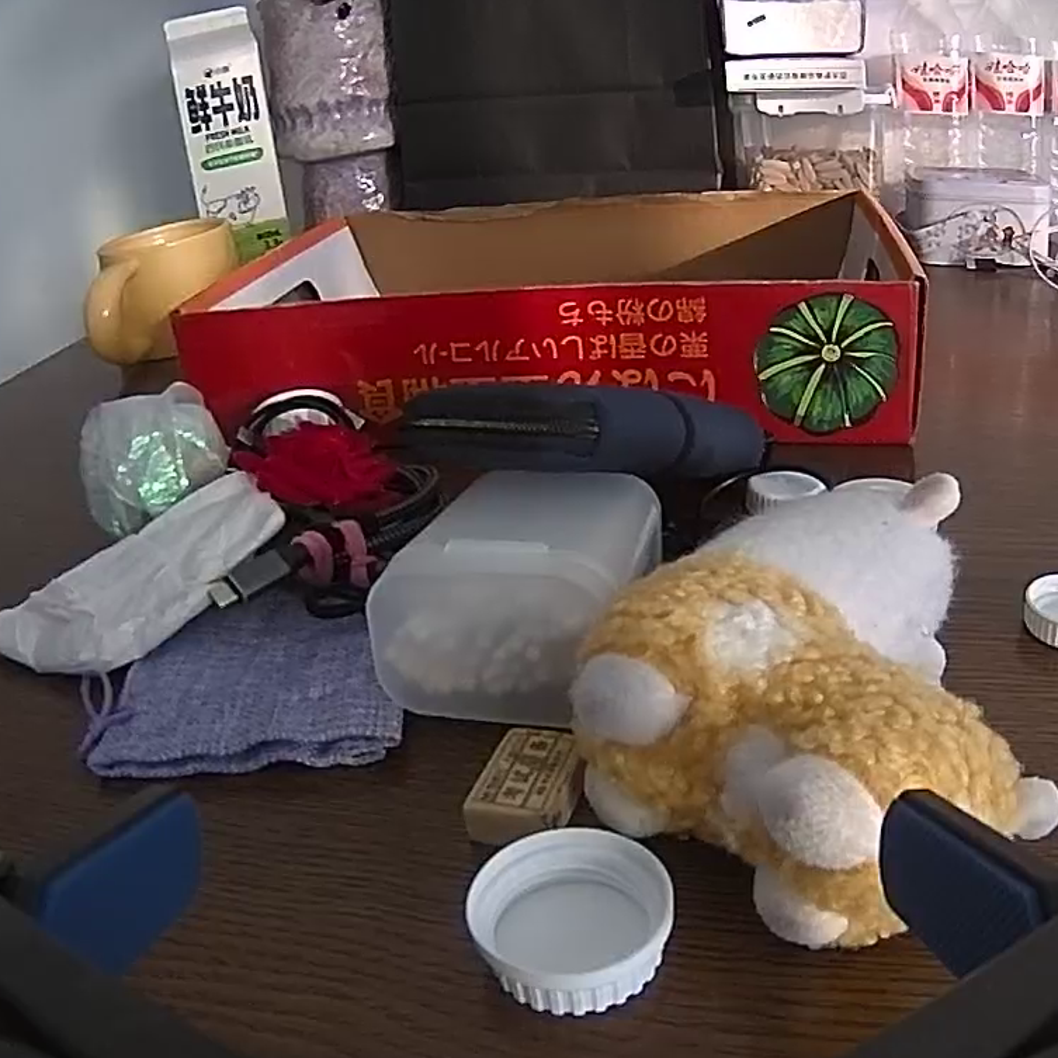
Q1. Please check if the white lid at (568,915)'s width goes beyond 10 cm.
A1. No

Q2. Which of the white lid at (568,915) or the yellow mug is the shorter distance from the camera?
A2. The white lid is closer.

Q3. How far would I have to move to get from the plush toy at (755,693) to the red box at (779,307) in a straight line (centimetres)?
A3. Around 23.5 cm, point to point.

